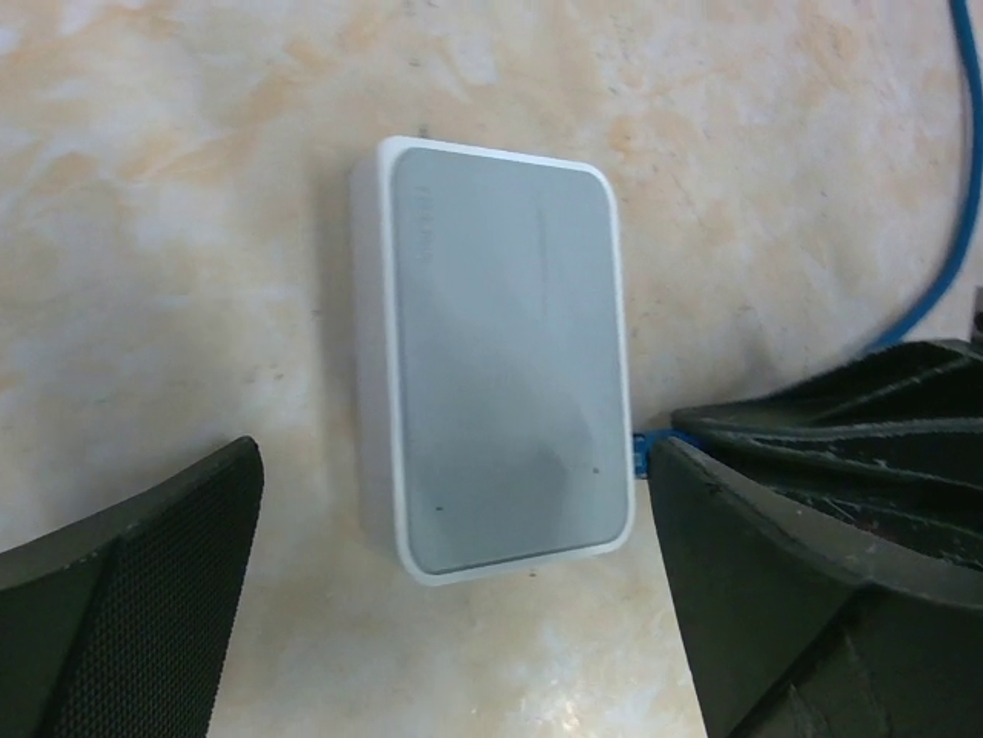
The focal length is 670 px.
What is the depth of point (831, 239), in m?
0.26
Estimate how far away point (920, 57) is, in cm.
30.3
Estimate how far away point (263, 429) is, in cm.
15.5
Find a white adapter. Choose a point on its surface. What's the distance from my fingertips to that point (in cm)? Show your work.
Where the fingertips would meet: pixel (456, 455), depth: about 14.9 cm
White adapter: pixel (484, 223), depth: about 16.1 cm
Forward = object depth - fingertip depth = 16.1 - 14.9 = 1.2 cm
Right of the fingertips: about 0.7 cm
Down from the fingertips: about -5.4 cm
Distance = sqrt(forward^2 + right^2 + down^2) = sqrt(1.2^2 + 0.7^2 + (-5.4)^2) = 5.6 cm
